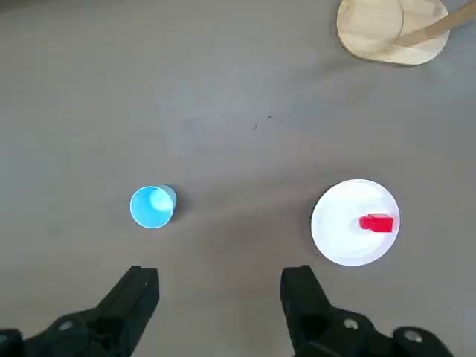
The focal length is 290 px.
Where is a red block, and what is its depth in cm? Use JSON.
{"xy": [377, 222], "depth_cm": 57.4}
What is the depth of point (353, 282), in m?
0.625
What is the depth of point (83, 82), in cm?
55.4
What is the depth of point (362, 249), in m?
0.603
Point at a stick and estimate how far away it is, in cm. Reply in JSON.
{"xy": [439, 27], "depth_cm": 52.1}
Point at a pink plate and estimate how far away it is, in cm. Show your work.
Location: (341, 238)
Edges: (310, 222), (399, 222)
Span in pixels = 399 - 310 = 89 px
Real span ≈ 18.8 cm
Distance from the camera = focal length * real span / span in pixels = 290 * 18.8 / 89 = 61.3 cm
